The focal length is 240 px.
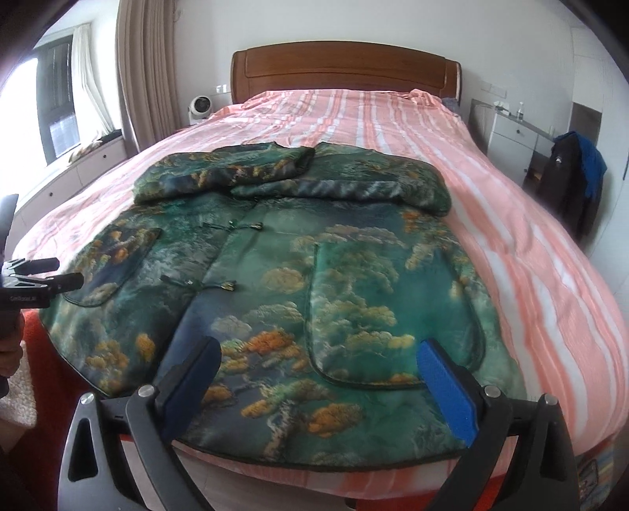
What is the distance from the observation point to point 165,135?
1.85m

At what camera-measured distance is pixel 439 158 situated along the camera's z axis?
2.069ft

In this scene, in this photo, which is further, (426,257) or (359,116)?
(359,116)

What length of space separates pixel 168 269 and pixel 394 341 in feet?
0.73

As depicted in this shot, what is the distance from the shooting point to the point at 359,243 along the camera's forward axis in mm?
237

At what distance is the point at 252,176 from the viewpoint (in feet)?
1.10

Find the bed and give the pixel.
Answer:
(531, 275)

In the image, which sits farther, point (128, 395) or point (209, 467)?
point (128, 395)

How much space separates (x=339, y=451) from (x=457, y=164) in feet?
2.53

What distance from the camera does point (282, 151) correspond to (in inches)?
14.56

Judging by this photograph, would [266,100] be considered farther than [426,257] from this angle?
Yes

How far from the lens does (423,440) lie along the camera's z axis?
0.11 metres

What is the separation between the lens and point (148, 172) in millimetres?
364

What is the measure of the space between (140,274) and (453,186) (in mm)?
594

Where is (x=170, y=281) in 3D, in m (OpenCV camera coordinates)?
(-0.142, 0.010, 0.210)

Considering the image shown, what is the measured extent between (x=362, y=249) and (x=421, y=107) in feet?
5.81

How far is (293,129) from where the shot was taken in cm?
84.0

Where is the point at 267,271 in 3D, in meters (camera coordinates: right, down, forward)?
(-0.043, 0.001, 0.218)
